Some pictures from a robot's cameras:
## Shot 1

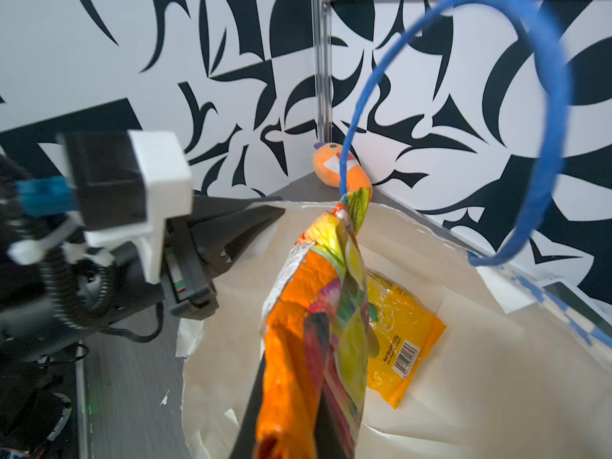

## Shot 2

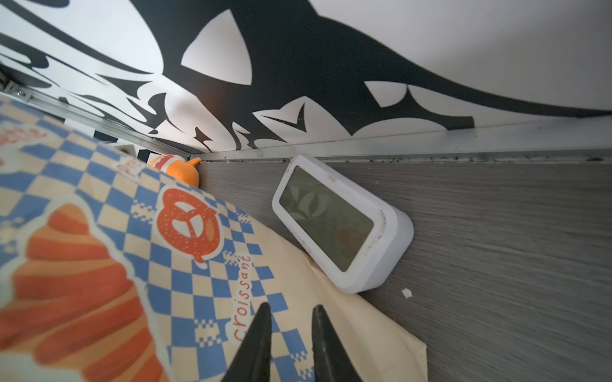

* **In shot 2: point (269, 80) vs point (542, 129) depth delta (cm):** 6.3
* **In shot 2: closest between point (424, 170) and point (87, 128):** point (424, 170)
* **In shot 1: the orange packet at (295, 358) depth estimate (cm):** 6.8
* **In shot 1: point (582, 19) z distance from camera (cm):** 32.6
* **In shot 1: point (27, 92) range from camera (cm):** 42.0
